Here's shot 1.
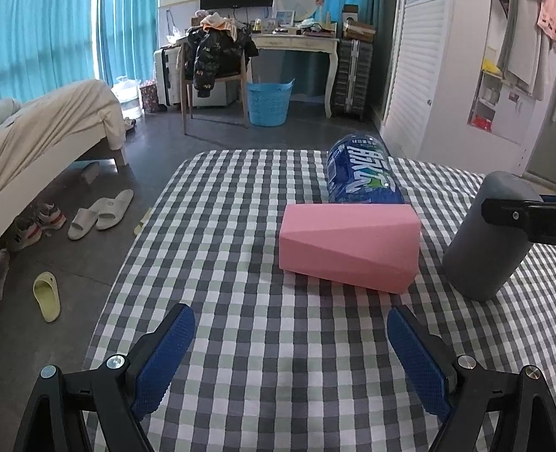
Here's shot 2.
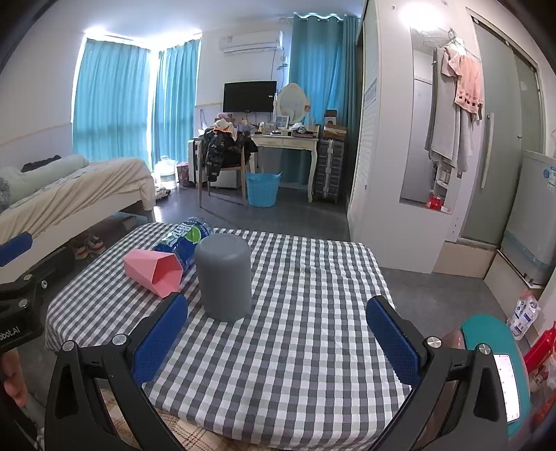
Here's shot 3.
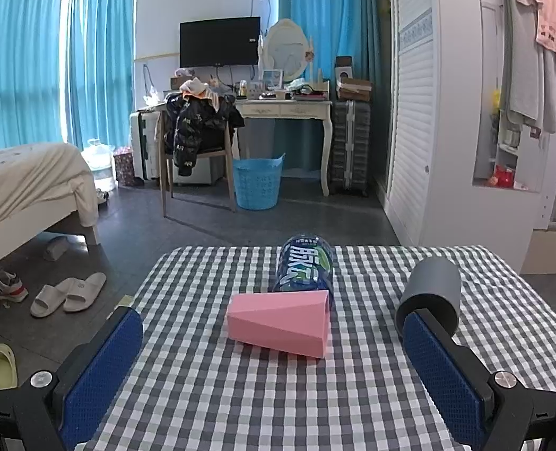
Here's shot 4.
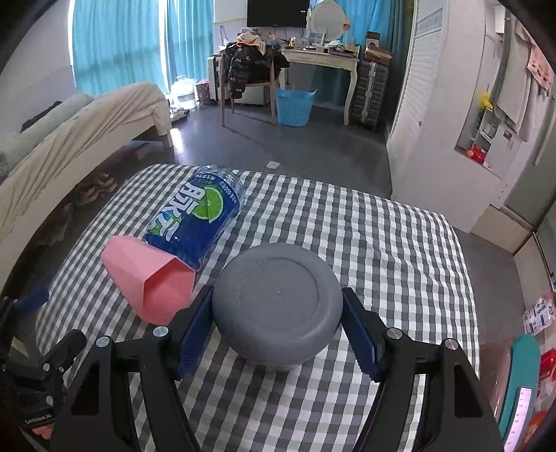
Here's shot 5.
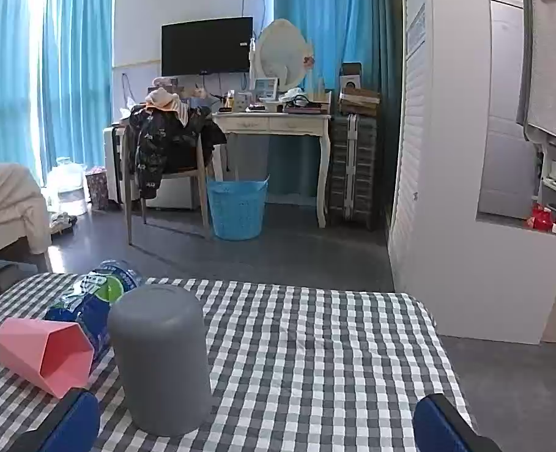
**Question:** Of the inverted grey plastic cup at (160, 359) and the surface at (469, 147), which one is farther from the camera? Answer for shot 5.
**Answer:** The surface at (469, 147)

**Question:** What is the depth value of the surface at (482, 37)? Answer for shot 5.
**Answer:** 93 cm

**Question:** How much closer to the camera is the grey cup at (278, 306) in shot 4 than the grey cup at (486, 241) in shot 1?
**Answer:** 7 cm

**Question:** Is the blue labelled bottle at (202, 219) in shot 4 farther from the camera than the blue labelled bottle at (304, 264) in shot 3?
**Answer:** No

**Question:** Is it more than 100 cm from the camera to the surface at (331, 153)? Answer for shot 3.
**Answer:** Yes

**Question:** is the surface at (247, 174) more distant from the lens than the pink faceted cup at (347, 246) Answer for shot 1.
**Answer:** Yes

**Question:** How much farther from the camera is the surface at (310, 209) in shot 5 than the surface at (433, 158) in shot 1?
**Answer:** 161 cm

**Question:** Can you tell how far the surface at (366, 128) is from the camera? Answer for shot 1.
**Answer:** 197 cm

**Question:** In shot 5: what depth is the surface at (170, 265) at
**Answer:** 178 cm

